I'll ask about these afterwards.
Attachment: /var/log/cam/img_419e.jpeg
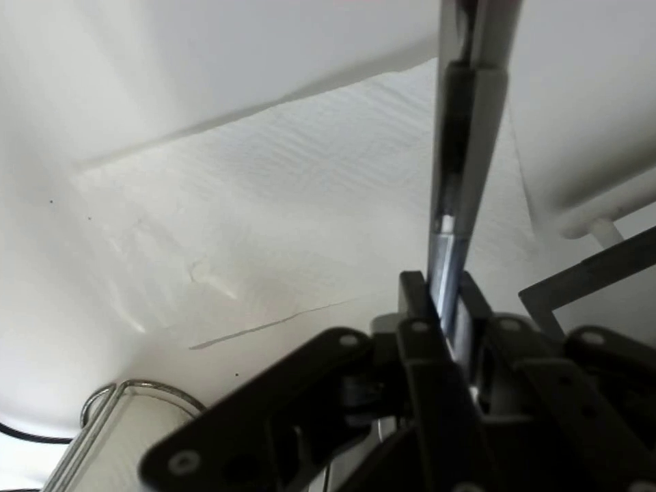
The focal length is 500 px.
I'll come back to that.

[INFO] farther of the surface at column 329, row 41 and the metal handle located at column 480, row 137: the surface at column 329, row 41
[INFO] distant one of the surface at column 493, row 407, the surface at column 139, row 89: the surface at column 139, row 89
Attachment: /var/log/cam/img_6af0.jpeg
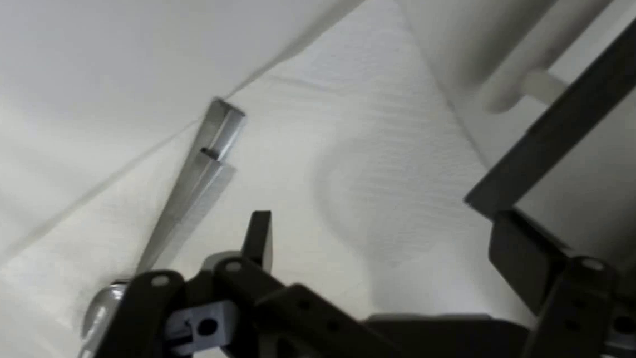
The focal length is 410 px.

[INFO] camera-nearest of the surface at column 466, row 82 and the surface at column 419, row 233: the surface at column 466, row 82
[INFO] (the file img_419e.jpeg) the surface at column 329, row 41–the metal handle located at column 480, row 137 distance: 20.2 centimeters
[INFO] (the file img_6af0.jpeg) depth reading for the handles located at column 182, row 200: 24.3 centimeters
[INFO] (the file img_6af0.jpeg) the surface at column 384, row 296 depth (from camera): 28.7 centimeters
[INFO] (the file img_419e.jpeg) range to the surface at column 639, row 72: 28.7 centimeters
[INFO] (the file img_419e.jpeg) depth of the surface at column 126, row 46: 30.7 centimeters
